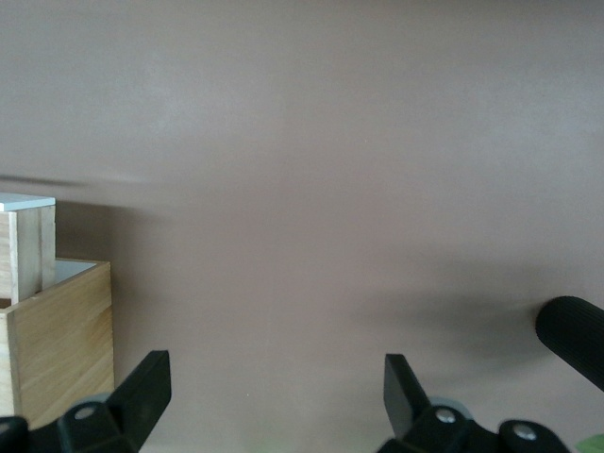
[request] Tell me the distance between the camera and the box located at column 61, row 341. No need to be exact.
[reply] Around 483 mm.
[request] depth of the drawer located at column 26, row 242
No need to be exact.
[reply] Roughly 423 mm from the viewpoint.
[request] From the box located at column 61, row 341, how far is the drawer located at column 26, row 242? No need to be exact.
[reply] approx 147 mm
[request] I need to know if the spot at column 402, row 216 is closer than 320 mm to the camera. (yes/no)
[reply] No.
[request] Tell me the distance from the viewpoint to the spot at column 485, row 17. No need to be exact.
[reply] 508 mm, roughly.
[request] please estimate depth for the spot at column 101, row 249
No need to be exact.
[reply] The spot at column 101, row 249 sits about 586 mm away.
